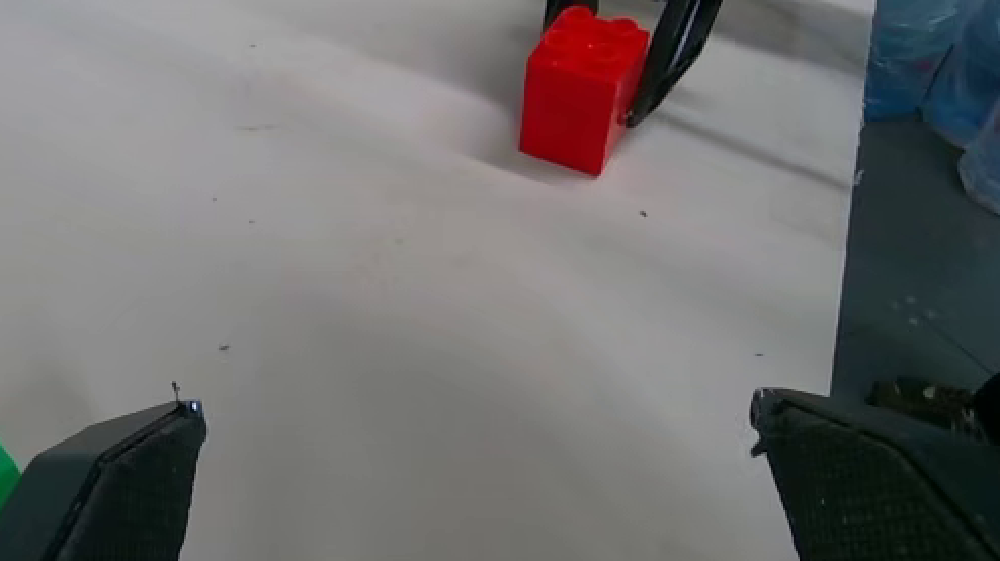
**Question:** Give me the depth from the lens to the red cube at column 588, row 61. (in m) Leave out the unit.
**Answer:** 0.254

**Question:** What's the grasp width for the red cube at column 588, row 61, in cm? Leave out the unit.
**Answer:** 3.6

